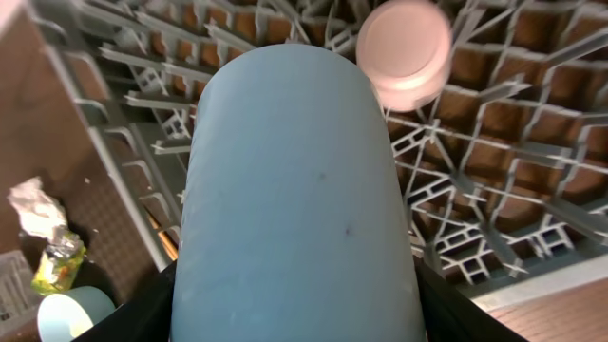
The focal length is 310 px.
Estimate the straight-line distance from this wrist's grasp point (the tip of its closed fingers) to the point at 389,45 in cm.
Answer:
15.8

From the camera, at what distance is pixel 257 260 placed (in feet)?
0.21

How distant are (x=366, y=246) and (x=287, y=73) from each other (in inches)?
2.01

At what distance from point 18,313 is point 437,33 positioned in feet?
2.17

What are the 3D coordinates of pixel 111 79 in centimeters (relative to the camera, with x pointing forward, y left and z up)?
(34.5, 21.3, 10.2)

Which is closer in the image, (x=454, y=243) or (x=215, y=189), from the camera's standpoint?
(x=215, y=189)

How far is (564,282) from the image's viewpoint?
0.25 meters

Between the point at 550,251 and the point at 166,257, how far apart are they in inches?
13.35

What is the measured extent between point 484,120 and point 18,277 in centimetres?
68.2

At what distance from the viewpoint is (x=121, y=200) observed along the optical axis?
1.400 ft

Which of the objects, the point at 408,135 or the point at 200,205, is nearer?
the point at 200,205

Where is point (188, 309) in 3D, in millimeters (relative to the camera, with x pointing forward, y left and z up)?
(66, 24, -30)

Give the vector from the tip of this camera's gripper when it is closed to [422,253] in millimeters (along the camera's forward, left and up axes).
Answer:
(196, -115, -45)

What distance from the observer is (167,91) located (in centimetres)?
36.4

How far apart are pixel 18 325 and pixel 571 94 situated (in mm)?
752

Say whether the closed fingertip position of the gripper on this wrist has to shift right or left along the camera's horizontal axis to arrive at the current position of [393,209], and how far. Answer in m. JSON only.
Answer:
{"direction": "right", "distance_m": 0.025}

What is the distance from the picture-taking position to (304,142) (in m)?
0.08

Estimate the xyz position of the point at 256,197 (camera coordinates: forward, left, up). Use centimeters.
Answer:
(7.0, 1.0, -0.6)

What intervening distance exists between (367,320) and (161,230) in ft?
0.95

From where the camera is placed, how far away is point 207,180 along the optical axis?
0.08 m

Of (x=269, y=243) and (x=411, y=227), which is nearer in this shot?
(x=269, y=243)

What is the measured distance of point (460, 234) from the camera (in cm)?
28.0

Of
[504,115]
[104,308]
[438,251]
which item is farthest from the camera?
[104,308]

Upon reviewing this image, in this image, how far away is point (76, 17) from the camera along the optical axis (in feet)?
1.12

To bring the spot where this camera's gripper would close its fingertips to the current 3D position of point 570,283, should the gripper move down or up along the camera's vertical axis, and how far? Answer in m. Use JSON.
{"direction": "down", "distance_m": 0.057}

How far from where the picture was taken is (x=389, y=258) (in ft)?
0.23

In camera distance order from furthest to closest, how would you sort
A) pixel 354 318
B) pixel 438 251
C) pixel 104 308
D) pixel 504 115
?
pixel 104 308, pixel 438 251, pixel 504 115, pixel 354 318
